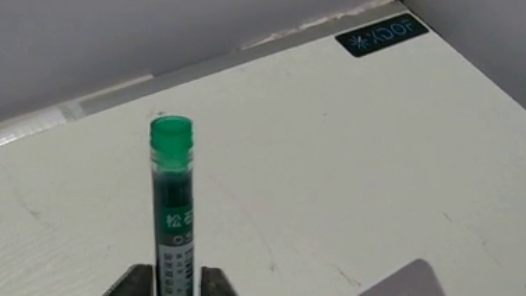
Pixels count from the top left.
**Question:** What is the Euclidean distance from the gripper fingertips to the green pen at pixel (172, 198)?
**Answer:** About 3.5 centimetres.

